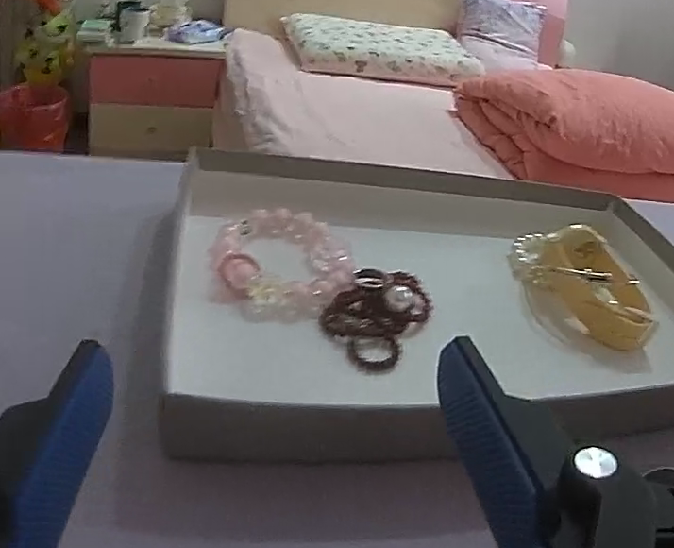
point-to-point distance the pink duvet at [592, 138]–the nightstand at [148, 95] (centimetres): 139.2
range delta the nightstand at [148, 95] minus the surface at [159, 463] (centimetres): 161.2
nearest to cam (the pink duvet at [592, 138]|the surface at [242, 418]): surface at [242, 418]
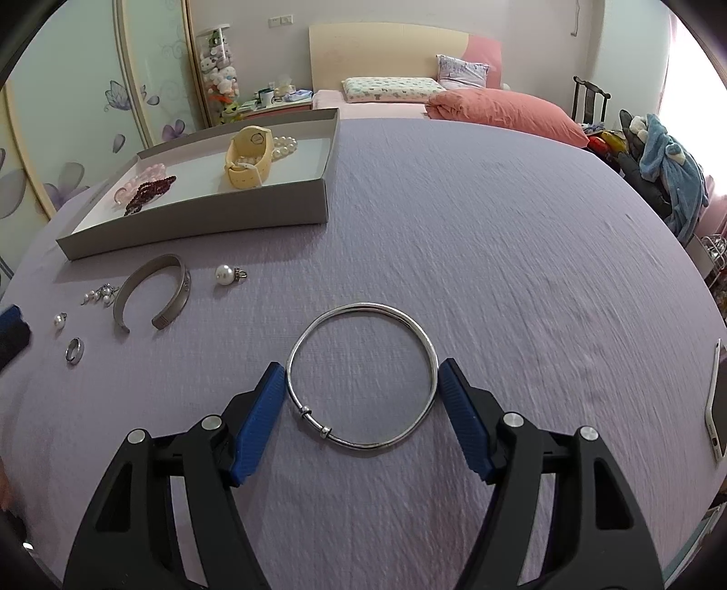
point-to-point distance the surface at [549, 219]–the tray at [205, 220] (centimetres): 28.3
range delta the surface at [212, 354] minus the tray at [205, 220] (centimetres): -4.8
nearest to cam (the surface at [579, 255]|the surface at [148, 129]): surface at [579, 255]
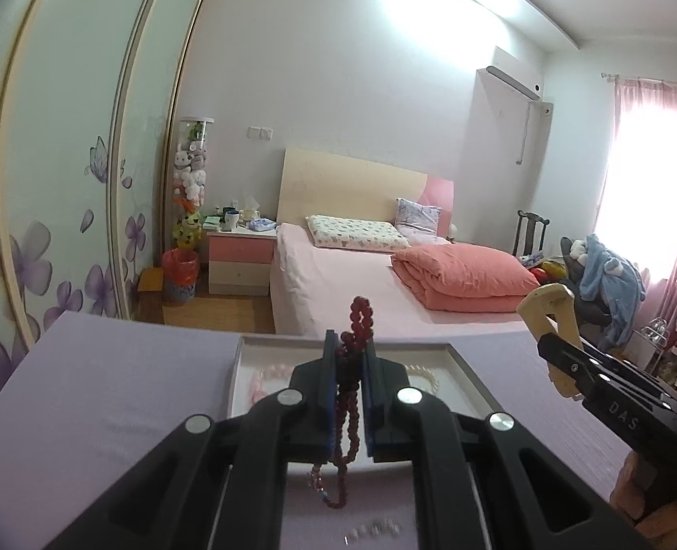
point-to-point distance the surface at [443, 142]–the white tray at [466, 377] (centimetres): 246.4
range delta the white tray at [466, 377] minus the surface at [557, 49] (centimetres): -155.6
